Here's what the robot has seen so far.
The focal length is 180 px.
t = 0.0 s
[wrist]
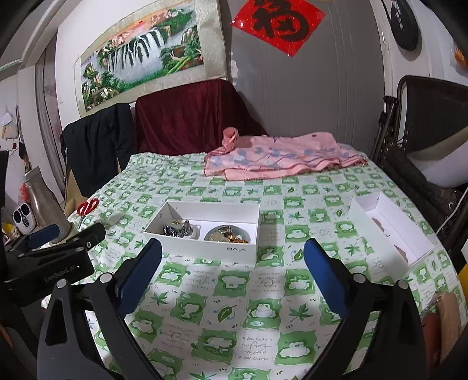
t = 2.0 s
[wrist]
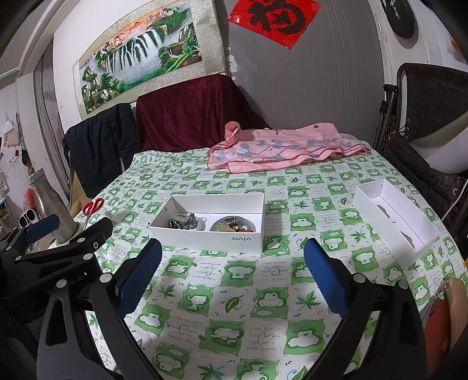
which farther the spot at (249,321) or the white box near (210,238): the white box near (210,238)
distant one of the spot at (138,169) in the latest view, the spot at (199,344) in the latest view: the spot at (138,169) in the latest view
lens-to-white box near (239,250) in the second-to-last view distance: 9.5 inches
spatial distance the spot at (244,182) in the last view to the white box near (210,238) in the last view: 8.2 inches
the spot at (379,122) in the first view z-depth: 22.0 inches
